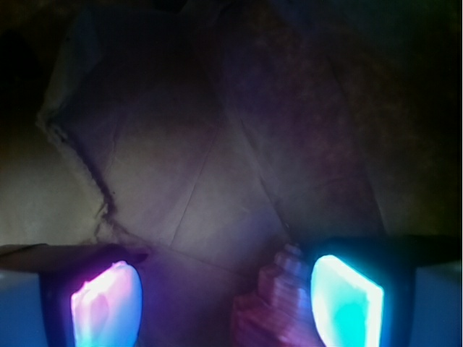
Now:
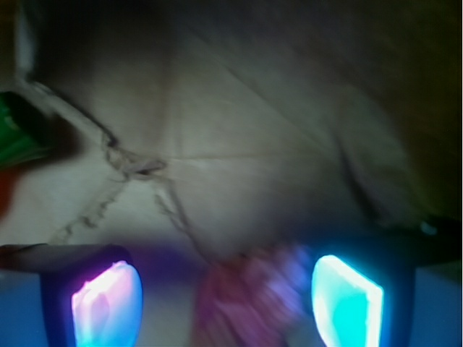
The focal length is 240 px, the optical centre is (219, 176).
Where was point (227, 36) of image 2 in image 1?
[273, 144]
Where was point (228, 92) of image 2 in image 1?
[252, 200]
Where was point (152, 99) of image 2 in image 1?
[171, 178]
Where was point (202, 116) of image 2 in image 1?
[215, 215]
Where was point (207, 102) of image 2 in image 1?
[226, 202]
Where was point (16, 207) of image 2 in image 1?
out of view
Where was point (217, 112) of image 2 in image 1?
[232, 217]
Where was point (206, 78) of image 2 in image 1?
[235, 177]
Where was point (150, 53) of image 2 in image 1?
[188, 128]
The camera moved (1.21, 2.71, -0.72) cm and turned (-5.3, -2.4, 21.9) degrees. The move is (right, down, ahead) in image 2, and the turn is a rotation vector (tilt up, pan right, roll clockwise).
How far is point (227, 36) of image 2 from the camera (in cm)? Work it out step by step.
Match in image 1: (273, 144)
Lens distortion: small
Corrected for the turn = (273, 144) rotated by (5.3, 2.4, -21.9) degrees = (264, 101)
Parallax in y = 101 - 36 = 65 px
Pixels from centre = 101 - 176 = -75 px
Depth = (focal length × move down - pixels from centre × move ahead) / parallax = (240 × 2.71 - (-75) × (-0.72)) / 65 = (650.4 - 54) / 65 = 596.4 / 65 = 9.2 cm
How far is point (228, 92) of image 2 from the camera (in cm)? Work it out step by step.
Match in image 1: (252, 200)
Lens distortion: small
Corrected for the turn = (252, 200) rotated by (5.3, 2.4, -21.9) degrees = (264, 162)
Parallax in y = 162 - 92 = 70 px
Pixels from centre = 162 - 176 = -14 px
Depth = (focal length × move down - pixels from centre × move ahead) / parallax = (240 × 2.71 - (-14) × (-0.72)) / 70 = (650.4 - 10.08) / 70 = 640.32 / 70 = 9.1 cm
